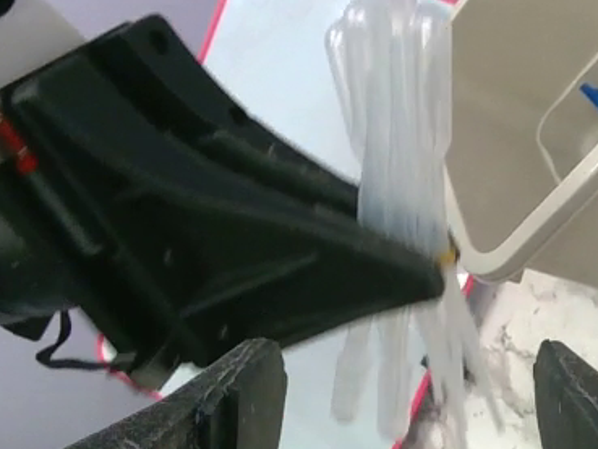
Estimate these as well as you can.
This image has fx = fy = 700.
For the point at (509, 94) and the point at (146, 224), which is farther from the camera? -> The point at (509, 94).
Depth estimate for the point at (209, 183), please. Round it. -> 20 centimetres.
Give me the range from the camera to the point at (354, 167). Round it. -> 58 centimetres.
What distance separates the point at (232, 193) from the camera? Round it. -> 20 centimetres.
